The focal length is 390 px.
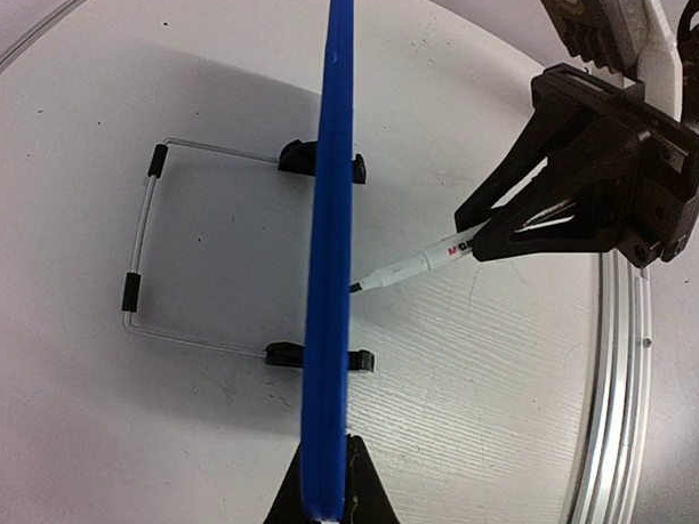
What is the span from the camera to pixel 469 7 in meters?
0.521

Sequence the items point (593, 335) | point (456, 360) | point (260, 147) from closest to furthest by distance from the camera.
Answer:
point (456, 360) < point (260, 147) < point (593, 335)

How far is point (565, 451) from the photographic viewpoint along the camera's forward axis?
293 mm

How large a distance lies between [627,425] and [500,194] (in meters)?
0.337

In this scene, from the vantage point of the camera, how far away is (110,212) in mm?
260

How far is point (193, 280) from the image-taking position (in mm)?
263

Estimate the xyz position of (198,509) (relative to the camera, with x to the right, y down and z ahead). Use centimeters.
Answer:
(-9.7, 16.3, 20.6)

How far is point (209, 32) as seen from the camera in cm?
35.9

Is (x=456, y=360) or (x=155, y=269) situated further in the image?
(x=456, y=360)

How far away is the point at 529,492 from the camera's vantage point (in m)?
0.269

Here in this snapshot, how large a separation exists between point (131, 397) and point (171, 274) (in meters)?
0.092

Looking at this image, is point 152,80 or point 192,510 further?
point 152,80

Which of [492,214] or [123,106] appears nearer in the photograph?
[492,214]

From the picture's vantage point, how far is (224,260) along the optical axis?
0.900 ft

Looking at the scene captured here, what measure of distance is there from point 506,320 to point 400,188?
0.496 feet

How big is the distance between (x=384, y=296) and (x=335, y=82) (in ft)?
0.802

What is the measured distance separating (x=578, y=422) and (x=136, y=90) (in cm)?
52.7

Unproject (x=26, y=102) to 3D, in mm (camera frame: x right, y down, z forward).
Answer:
(-318, -157, 268)

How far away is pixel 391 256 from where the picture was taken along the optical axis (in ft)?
1.032

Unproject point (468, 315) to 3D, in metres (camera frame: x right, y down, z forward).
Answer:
(0.100, 0.045, 0.314)

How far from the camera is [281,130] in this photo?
332 mm

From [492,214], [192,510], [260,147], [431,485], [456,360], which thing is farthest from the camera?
[260,147]

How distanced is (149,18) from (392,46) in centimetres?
29.6
